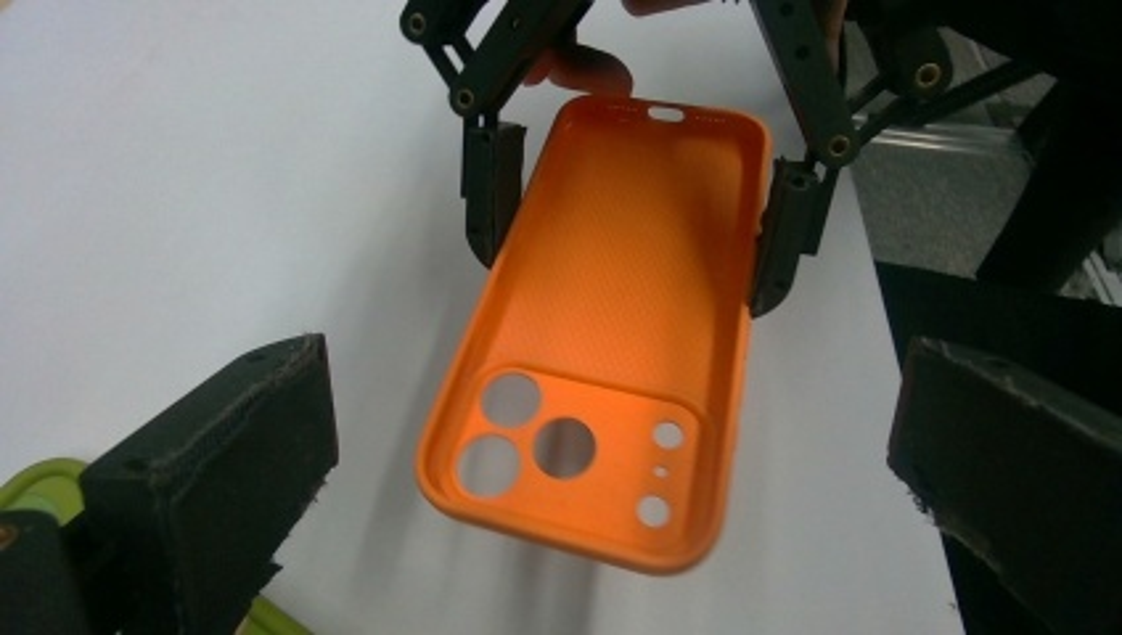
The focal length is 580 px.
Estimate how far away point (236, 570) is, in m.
0.07
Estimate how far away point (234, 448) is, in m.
0.06
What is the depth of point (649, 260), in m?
0.18
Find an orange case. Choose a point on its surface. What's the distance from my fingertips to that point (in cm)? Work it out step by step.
Where the fingertips would meet: pixel (610, 356), depth ≈ 11.4 cm
Orange case: pixel (609, 326), depth ≈ 16.7 cm
Forward = object depth - fingertip depth = 16.7 - 11.4 = 5.3 cm
Right of the fingertips ≈ 0.5 cm
Down from the fingertips ≈ -0.5 cm
Straight-line distance = sqrt(forward^2 + right^2 + down^2) = sqrt(5.3^2 + 0.5^2 + (-0.5)^2) = 5.3 cm
